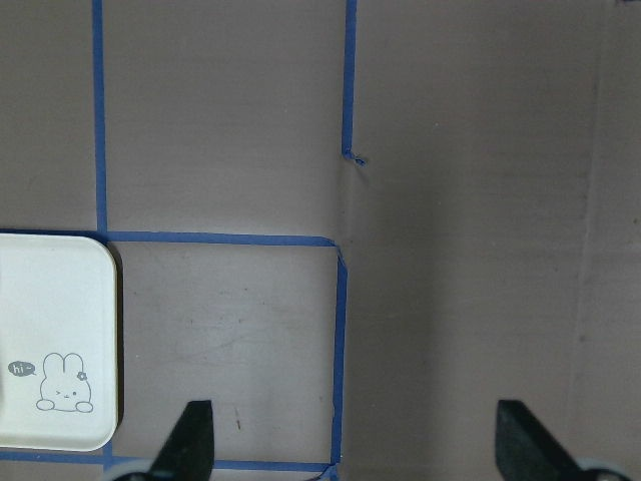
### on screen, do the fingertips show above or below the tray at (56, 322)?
below

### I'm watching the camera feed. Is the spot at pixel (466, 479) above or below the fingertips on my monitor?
below

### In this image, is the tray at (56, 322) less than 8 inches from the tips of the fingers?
no

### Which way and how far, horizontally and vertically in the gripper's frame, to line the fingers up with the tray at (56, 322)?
left by 11.3 inches, then down by 2.3 inches

